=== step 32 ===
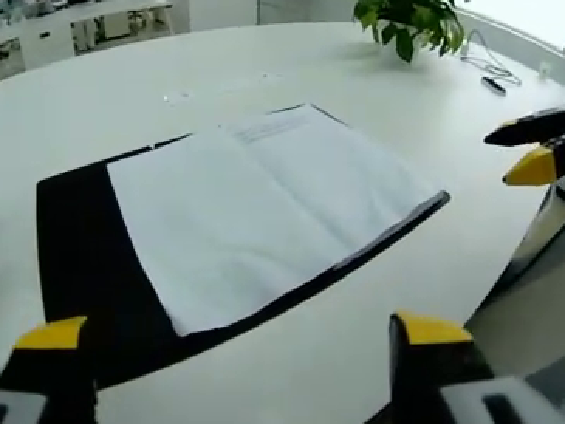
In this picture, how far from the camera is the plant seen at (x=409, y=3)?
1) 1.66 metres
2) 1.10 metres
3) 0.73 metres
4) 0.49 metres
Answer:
3
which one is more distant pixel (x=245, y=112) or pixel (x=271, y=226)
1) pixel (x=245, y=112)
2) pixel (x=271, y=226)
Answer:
1
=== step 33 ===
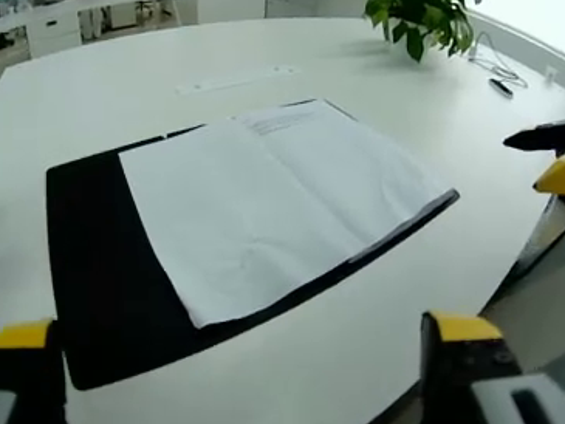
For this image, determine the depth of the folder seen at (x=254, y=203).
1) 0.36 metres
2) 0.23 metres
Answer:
1
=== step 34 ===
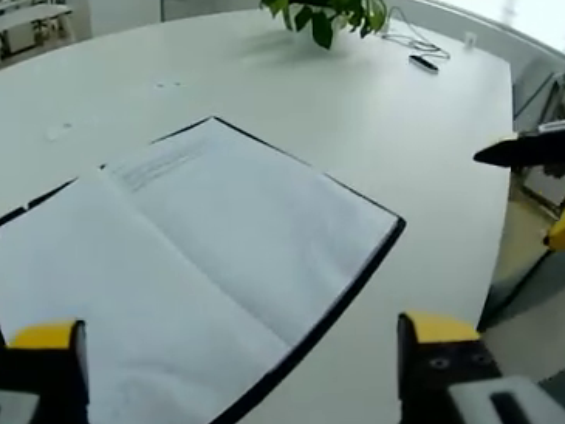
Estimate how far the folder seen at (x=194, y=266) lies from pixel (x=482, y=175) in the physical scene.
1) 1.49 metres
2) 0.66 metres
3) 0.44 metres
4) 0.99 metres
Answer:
3
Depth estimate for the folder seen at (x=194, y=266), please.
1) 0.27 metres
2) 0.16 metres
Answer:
1
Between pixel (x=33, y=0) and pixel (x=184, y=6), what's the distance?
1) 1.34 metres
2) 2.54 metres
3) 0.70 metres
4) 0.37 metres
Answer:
2
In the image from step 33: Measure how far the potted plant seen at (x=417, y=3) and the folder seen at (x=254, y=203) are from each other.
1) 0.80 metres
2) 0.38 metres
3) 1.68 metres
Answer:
1
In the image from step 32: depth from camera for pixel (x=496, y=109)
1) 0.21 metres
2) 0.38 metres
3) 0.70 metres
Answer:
3
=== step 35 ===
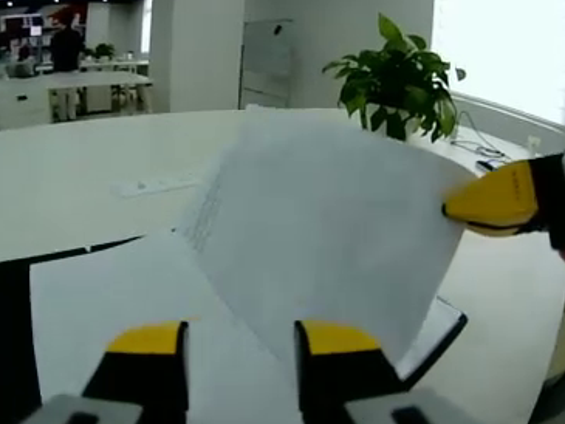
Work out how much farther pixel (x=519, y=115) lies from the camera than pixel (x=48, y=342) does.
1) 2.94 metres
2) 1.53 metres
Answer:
2
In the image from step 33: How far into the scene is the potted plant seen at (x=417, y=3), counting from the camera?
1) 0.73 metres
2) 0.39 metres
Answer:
1
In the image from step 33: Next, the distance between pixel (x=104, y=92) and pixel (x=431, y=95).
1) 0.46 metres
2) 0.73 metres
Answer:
2
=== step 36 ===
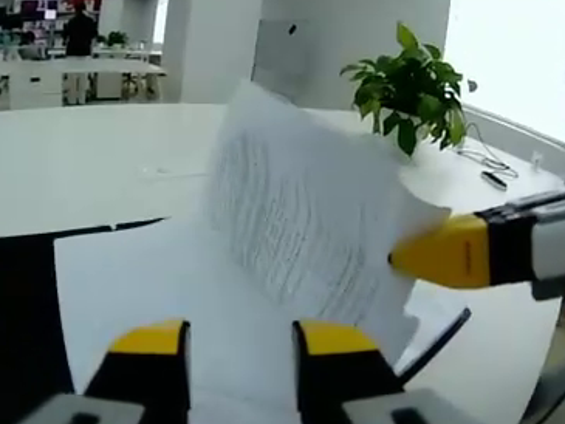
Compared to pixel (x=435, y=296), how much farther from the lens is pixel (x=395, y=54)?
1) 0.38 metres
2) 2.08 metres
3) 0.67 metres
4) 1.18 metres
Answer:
2
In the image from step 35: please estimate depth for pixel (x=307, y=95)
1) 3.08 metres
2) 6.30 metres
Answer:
1
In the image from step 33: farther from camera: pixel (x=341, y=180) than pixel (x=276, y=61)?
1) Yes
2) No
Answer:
2
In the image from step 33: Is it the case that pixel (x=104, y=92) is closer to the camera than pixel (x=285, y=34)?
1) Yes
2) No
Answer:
1
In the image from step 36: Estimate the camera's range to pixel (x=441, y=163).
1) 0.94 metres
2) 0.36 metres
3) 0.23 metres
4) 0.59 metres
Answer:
1
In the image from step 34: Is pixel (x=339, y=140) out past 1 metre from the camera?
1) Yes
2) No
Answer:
2
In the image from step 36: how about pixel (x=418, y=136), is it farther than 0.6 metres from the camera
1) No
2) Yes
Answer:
2
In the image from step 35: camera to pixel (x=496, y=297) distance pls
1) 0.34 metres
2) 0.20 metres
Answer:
1
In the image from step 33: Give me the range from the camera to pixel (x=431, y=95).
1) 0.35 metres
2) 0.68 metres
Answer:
2
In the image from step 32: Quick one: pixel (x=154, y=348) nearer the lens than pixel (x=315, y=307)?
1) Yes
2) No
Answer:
1
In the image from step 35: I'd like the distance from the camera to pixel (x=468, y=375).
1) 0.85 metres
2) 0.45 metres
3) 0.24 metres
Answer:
3
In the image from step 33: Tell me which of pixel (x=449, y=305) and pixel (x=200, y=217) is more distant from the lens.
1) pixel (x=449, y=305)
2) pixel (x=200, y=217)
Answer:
2
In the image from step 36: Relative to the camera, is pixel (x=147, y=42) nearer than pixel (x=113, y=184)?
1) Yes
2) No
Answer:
2
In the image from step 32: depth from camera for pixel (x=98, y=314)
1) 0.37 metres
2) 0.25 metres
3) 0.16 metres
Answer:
2
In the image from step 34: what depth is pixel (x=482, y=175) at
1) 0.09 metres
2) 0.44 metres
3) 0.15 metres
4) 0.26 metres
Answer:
2
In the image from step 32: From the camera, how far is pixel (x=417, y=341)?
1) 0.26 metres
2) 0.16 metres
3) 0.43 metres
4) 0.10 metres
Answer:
4
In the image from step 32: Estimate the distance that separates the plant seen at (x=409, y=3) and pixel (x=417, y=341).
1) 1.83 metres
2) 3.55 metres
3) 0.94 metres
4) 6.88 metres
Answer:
3
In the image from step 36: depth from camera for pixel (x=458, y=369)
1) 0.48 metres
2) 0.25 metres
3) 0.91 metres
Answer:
2
